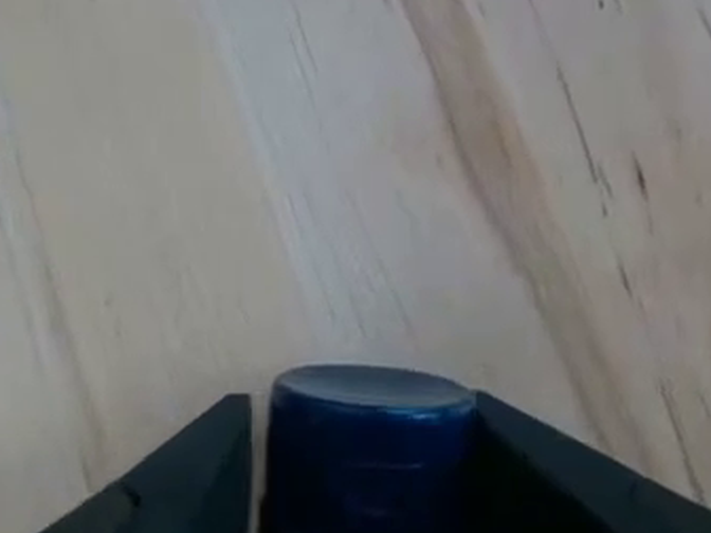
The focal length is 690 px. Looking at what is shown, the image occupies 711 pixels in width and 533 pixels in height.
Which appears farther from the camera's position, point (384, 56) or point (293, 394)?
point (384, 56)

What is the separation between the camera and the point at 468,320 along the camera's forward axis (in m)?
0.115

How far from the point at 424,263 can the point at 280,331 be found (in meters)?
0.027

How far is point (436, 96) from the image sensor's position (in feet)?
0.398

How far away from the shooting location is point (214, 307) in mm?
121

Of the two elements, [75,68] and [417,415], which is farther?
[75,68]

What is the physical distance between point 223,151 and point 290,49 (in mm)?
22

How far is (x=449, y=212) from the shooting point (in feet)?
0.387

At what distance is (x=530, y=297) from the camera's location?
11.4 centimetres

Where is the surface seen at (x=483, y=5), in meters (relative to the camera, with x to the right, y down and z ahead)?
(0.022, -0.045, 0.122)

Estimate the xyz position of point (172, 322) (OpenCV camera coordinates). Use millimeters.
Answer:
(-33, 10, 122)

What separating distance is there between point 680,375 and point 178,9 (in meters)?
0.108

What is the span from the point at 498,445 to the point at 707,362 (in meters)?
0.042

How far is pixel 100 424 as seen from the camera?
0.397 ft

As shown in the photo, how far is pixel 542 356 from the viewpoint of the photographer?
113 millimetres

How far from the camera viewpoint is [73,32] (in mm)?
133
